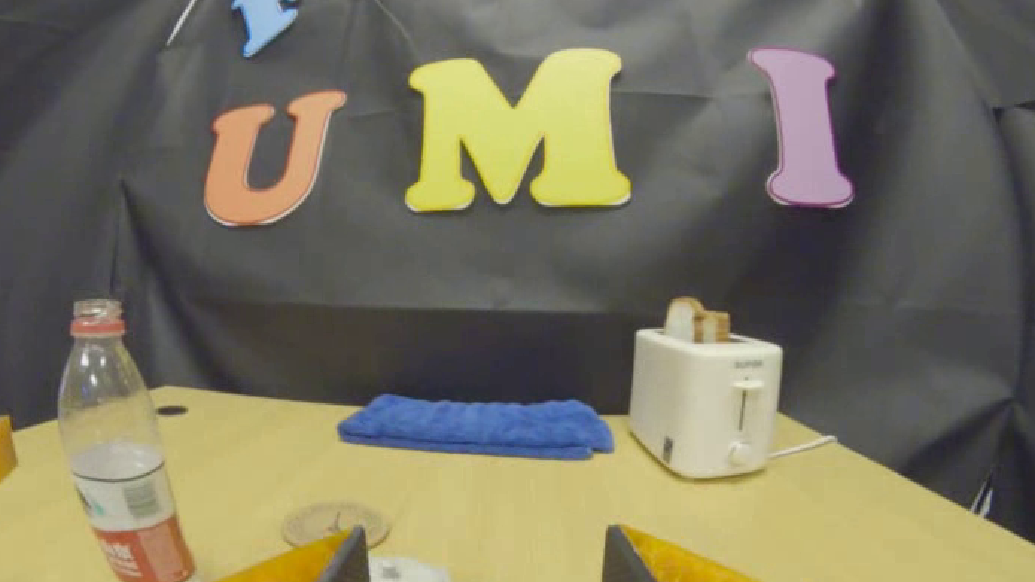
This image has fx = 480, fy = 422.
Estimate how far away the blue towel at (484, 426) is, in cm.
67.7
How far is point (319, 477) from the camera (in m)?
0.49
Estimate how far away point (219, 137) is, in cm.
86.7
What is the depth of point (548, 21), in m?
0.71
